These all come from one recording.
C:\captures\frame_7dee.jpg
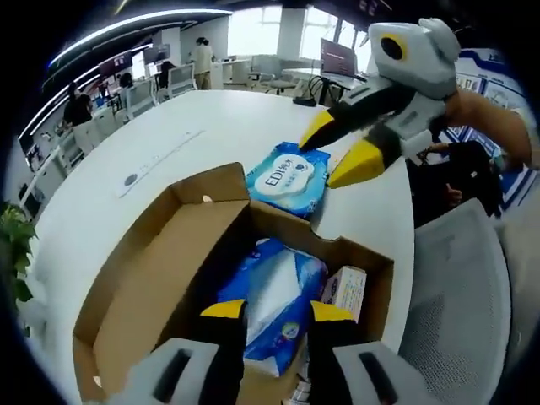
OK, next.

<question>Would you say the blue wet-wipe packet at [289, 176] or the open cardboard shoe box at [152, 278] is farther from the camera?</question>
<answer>the blue wet-wipe packet</answer>
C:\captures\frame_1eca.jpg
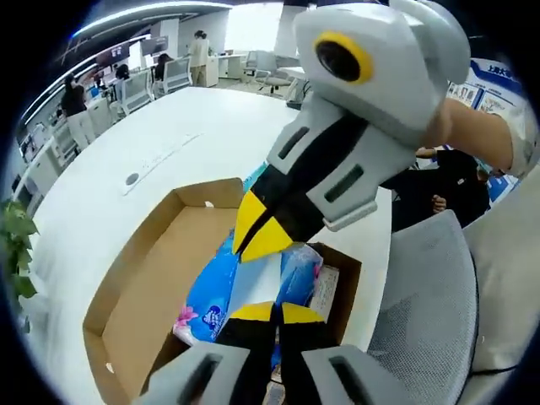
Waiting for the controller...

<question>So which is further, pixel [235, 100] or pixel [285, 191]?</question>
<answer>pixel [235, 100]</answer>
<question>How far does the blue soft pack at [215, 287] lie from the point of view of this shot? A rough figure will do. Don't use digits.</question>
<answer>five inches</answer>
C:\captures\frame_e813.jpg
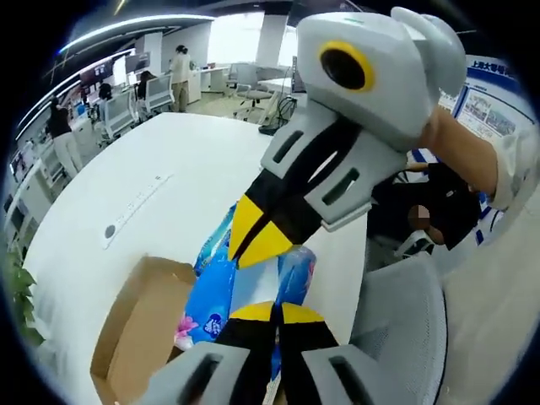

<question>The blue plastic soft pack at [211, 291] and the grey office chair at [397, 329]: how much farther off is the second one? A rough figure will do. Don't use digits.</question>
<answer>four inches</answer>
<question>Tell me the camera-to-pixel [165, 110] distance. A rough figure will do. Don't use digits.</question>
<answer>eighty-six inches</answer>
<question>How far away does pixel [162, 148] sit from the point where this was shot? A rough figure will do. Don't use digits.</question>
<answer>twenty-one inches</answer>
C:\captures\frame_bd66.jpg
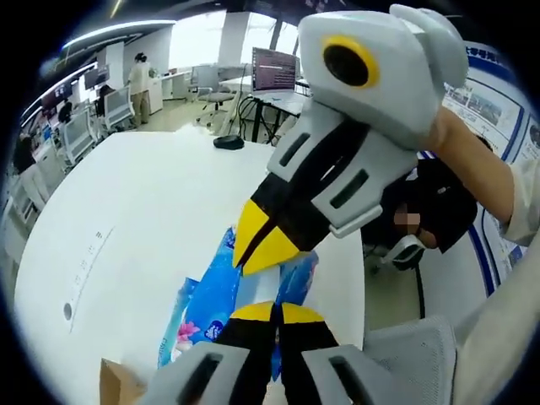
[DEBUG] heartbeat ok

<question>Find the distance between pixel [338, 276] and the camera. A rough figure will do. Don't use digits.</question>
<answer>twelve inches</answer>
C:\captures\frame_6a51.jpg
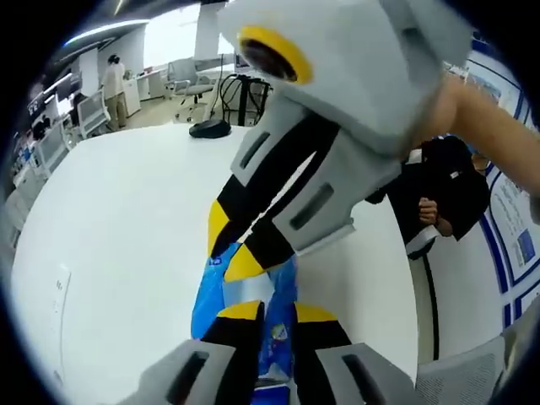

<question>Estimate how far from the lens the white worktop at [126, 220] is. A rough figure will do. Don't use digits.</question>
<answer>eight inches</answer>
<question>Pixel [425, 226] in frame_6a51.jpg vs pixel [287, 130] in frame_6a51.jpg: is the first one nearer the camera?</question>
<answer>no</answer>
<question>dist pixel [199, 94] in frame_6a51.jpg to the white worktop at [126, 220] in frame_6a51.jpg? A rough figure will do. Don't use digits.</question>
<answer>ninety-four inches</answer>
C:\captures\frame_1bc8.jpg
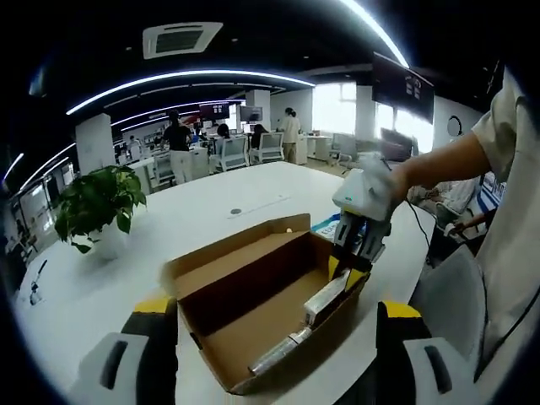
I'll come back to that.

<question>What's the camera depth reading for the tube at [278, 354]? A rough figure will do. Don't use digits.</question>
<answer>eight inches</answer>
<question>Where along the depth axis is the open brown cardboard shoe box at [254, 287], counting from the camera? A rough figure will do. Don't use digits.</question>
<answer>twelve inches</answer>
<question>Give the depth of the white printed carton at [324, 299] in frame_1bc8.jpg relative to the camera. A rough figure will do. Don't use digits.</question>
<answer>ten inches</answer>
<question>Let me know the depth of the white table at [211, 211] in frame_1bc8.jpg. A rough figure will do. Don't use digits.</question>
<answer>twenty-six inches</answer>
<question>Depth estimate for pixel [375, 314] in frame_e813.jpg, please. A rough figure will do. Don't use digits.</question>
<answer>eleven inches</answer>
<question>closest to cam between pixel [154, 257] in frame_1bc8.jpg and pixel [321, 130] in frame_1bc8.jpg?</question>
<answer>pixel [154, 257] in frame_1bc8.jpg</answer>
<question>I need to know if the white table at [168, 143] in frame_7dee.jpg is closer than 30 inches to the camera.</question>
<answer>yes</answer>
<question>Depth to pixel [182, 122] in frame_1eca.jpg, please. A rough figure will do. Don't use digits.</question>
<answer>nineteen inches</answer>
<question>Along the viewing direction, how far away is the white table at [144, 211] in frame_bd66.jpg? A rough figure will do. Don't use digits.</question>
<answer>thirteen inches</answer>
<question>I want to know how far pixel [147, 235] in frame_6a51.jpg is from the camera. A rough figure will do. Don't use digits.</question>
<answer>eight inches</answer>
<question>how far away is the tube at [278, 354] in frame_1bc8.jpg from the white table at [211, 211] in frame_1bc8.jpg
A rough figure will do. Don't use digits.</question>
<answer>twenty-two inches</answer>
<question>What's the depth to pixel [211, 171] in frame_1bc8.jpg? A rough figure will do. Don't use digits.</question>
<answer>one hundred fifteen inches</answer>
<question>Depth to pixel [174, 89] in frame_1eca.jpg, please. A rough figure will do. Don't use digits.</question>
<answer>seventy inches</answer>
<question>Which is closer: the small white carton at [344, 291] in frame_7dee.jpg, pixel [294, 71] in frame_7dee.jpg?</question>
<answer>the small white carton at [344, 291] in frame_7dee.jpg</answer>
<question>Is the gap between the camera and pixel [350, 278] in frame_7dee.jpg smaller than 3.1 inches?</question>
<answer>no</answer>
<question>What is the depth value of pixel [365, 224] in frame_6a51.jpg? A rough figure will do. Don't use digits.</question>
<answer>eleven inches</answer>
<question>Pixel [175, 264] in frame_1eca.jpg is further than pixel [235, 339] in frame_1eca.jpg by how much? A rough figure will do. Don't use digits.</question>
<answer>five inches</answer>
